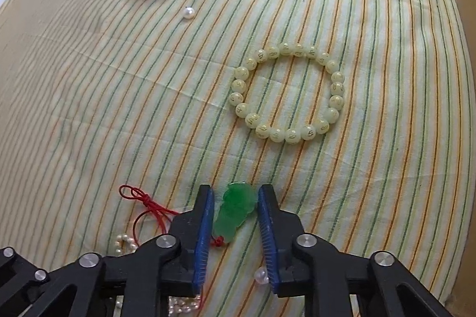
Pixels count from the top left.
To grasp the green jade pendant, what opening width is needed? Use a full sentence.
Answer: The breadth of the green jade pendant is about 1.3 centimeters.
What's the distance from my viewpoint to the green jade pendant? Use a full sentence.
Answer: Looking through the camera, the green jade pendant is about 11.7 centimeters away.
